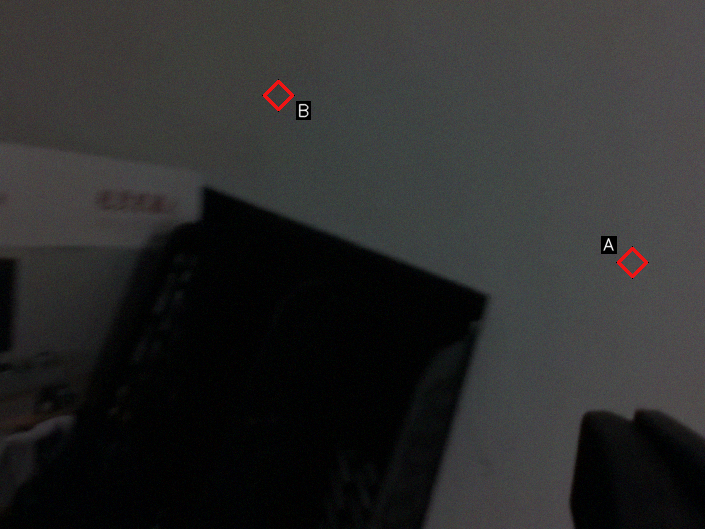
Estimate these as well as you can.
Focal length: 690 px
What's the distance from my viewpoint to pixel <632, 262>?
36.2cm
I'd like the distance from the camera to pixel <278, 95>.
45.3cm
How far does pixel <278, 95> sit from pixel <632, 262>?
24.1cm
